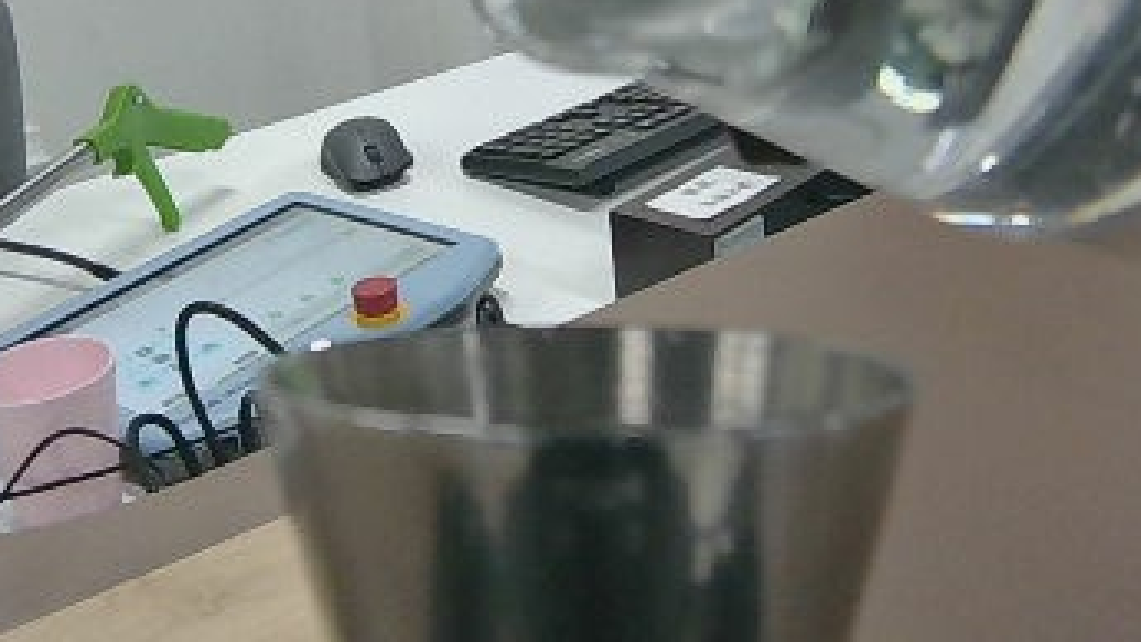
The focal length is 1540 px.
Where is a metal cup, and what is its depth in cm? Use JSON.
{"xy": [587, 541], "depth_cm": 13.4}
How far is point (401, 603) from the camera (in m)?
0.14
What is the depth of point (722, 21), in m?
0.15
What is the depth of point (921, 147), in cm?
15.8
